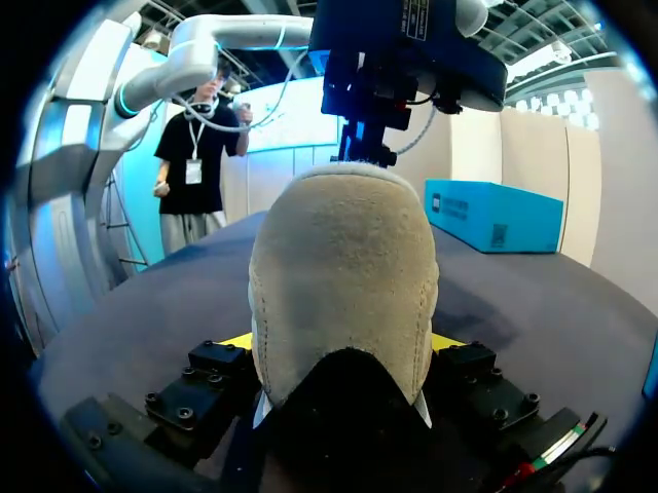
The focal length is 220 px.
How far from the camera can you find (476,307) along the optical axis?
0.197 m

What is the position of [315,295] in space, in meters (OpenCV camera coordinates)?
(-0.009, 0.014, 0.071)

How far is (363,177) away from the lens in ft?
0.242

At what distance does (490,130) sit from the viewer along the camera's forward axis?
4.814 ft

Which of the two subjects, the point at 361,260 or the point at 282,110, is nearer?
the point at 361,260

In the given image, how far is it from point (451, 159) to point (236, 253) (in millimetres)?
1689

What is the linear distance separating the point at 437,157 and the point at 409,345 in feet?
5.955

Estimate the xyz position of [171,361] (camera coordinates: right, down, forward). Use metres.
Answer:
(-0.136, 0.086, 0.115)

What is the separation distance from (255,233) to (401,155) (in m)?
1.599

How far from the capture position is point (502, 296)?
213mm

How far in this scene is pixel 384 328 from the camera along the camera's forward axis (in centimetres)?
7.1

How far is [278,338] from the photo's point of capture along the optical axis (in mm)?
72

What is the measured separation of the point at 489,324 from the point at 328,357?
0.181 metres

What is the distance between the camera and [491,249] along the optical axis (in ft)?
1.195

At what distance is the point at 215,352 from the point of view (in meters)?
0.075

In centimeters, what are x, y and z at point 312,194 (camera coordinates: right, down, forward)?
(-1.1, -2.0, 7.3)

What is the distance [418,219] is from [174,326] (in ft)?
0.739

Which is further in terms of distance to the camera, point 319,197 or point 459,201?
point 459,201

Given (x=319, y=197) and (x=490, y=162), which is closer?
(x=319, y=197)

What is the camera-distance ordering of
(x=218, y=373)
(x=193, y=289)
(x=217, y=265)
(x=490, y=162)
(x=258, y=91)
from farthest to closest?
(x=490, y=162)
(x=258, y=91)
(x=217, y=265)
(x=193, y=289)
(x=218, y=373)

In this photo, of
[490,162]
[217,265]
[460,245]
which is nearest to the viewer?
[217,265]

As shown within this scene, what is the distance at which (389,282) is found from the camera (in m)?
0.072
